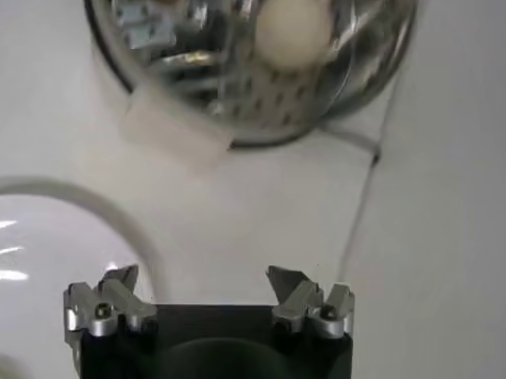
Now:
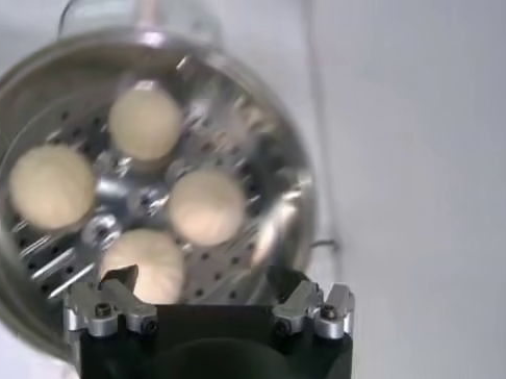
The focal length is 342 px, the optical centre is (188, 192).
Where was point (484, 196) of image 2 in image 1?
out of view
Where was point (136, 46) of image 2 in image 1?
out of view
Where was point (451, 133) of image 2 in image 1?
out of view
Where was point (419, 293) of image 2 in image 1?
[433, 223]
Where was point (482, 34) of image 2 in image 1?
out of view
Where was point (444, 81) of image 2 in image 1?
out of view
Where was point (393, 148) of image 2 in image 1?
[470, 87]
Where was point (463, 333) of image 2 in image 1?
[457, 272]
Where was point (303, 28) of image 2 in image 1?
out of view
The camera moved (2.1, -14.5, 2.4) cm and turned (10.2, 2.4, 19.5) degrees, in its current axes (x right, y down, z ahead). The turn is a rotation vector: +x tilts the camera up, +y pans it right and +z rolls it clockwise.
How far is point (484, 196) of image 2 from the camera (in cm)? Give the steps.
Match in image 1: out of view, so can't triangulate
Depth by eye ~ 63.1 cm
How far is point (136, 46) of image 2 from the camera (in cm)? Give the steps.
Match in image 1: out of view, so can't triangulate
Depth by eye ~ 33.3 cm
